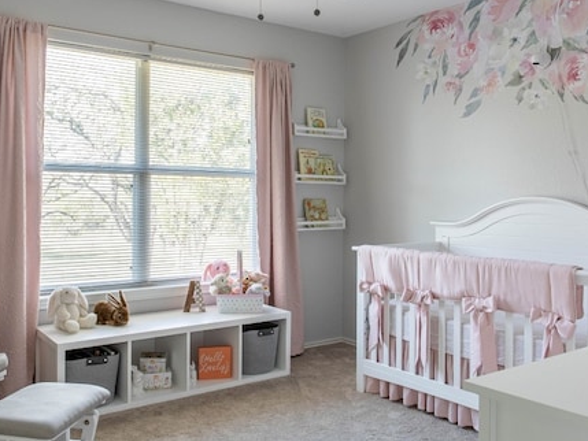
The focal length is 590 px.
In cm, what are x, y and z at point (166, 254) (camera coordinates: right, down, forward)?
(-83, 22, 381)

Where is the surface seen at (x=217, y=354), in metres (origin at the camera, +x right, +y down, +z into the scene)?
(-0.46, 0.80, 3.54)

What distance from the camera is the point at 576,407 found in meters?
1.15

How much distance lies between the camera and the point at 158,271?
12.4 feet

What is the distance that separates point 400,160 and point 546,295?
1.90 m

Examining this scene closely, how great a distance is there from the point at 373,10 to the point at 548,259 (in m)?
1.93

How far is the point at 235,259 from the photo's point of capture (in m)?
4.12

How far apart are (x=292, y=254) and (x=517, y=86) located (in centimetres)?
181

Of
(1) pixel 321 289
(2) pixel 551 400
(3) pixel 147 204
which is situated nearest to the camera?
(2) pixel 551 400

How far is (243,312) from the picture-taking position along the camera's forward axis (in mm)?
3668

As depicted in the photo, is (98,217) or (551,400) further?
(98,217)

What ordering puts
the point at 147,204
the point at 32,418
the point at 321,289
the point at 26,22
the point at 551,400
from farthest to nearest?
the point at 321,289 → the point at 147,204 → the point at 26,22 → the point at 32,418 → the point at 551,400

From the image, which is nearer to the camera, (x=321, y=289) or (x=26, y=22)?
(x=26, y=22)

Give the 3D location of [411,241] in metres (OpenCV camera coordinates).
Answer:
(0.83, 0.15, 4.26)

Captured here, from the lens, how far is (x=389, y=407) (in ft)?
10.6

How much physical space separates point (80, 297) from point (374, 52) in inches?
108

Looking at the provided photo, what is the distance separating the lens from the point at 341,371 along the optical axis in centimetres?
390

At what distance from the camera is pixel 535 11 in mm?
3482

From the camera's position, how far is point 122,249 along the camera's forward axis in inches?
142

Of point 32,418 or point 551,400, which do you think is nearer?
point 551,400

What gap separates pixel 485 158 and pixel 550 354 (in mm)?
1573

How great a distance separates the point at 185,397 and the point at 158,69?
2.02 m

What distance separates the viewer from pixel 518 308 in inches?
106
